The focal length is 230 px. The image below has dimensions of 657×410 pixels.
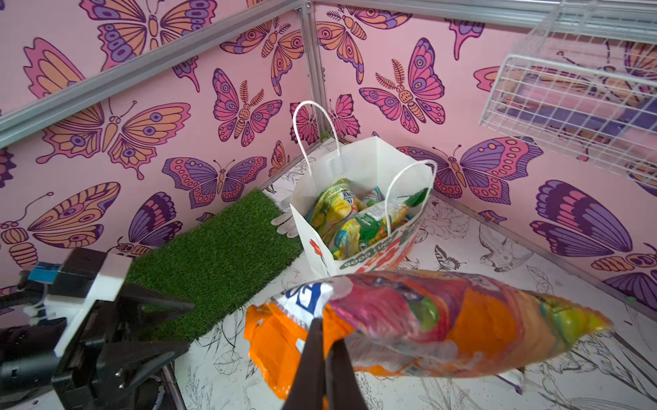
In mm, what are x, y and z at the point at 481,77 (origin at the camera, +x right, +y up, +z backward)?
(296, 212, -429)

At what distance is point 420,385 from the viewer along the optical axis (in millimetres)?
407

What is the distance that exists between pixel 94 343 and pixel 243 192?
576 millimetres

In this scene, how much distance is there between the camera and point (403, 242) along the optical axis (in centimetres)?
35.6

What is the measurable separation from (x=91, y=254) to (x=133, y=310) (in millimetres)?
105

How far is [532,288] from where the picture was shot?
0.470 meters

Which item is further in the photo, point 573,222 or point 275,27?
point 275,27

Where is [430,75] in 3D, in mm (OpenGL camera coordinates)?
(232, 249, -496)

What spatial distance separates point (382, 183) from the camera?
476mm

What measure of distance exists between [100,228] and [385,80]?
75.5 cm

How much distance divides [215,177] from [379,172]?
48.1 cm

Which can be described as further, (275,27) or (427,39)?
(275,27)

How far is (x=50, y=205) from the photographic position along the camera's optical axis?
1.502ft

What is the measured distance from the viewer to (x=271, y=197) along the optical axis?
714mm

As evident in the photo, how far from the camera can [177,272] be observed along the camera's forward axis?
0.597m

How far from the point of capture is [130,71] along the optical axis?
425 mm
